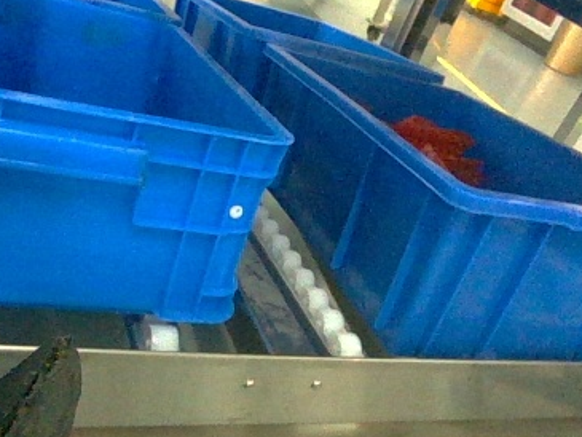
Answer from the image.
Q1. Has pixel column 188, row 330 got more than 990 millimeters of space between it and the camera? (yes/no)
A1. no

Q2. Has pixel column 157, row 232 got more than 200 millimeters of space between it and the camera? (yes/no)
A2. yes

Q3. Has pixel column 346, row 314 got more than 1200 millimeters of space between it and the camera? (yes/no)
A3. no

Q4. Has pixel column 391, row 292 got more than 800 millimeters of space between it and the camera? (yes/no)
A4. no

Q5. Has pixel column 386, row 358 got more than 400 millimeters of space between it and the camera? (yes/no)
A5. yes

